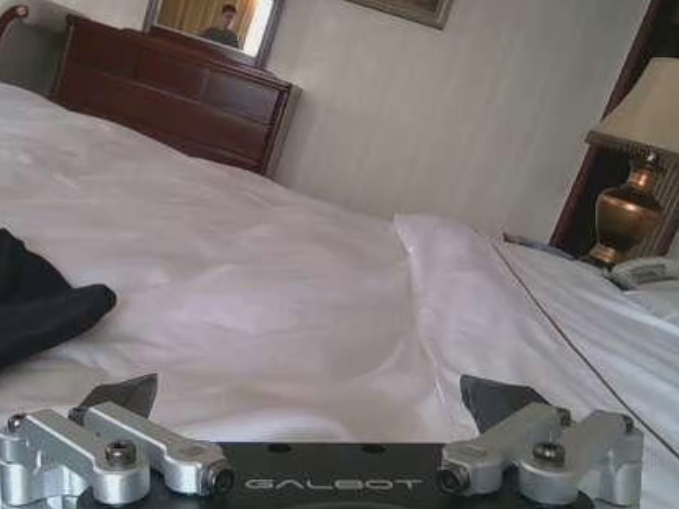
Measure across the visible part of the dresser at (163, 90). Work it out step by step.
Physical size: about 115.9 cm
Edges: (65, 57), (285, 131)
Apparent size = sqrt((285 - 65)^2 + (131 - 57)^2) = 232 px
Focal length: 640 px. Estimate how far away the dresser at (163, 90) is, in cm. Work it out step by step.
Distance from the camera = focal length * physical size / apparent size = 640 * 115.9 / 232 = 319.7 cm
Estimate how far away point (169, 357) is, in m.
0.536
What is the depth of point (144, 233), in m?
0.803
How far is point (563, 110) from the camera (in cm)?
339.2
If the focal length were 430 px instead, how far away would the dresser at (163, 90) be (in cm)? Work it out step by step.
Distance from the camera = focal length * physical size / apparent size = 430 * 115.9 / 232 = 214.8 cm
